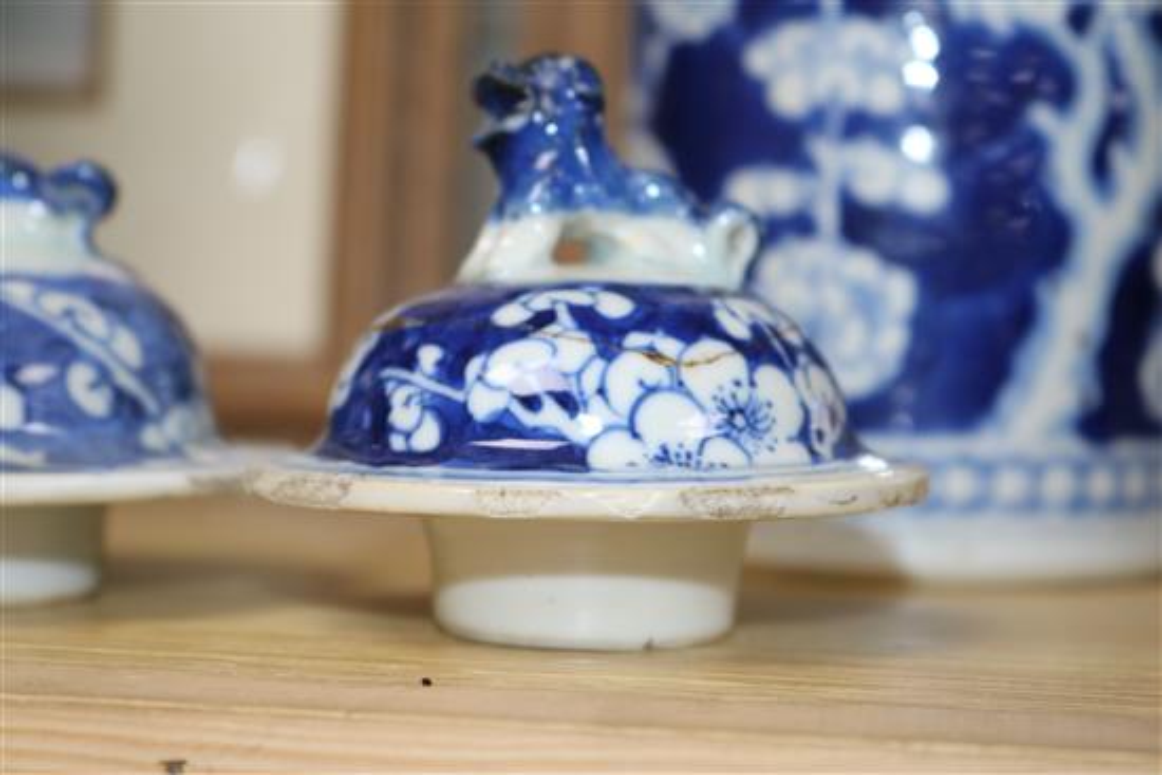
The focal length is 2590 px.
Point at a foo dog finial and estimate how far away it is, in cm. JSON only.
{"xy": [588, 193], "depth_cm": 39.7}
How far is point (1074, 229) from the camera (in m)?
0.459
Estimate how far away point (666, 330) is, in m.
0.373
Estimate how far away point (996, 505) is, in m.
0.459
